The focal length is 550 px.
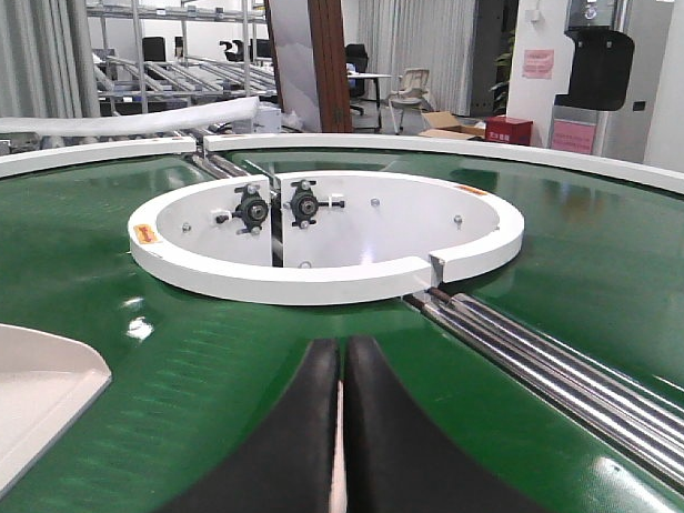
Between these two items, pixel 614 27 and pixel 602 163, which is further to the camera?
pixel 614 27

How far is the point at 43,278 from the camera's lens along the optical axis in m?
0.736

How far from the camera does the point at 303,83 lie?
2.166 meters

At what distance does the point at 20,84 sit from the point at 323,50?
50.65 inches

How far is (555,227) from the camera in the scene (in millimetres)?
1000

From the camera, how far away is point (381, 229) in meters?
1.181

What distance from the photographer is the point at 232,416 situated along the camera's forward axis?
18.81 inches

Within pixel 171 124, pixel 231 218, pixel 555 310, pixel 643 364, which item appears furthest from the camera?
pixel 171 124

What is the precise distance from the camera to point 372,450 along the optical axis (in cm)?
7.7

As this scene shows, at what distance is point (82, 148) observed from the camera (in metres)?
1.383

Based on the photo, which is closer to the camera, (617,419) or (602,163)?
(617,419)

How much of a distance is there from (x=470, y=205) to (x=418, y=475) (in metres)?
1.005

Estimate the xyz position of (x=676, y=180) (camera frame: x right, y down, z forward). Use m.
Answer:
(0.750, -0.171, 1.239)

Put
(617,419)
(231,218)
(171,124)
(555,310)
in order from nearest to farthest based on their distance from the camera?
(617,419) → (555,310) → (231,218) → (171,124)

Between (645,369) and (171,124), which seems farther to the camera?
(171,124)

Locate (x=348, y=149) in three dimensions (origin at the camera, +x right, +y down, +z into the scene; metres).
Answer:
(0.020, -0.335, 1.707)

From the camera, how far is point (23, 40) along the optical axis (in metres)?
2.208

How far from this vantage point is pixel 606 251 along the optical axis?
87.9 centimetres

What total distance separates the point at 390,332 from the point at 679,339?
1.054 ft

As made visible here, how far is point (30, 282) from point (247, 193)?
46.1 cm

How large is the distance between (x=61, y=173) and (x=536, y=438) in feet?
3.994

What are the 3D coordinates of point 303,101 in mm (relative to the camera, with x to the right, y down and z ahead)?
(-154, -629, 2213)

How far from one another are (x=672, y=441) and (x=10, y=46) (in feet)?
8.441
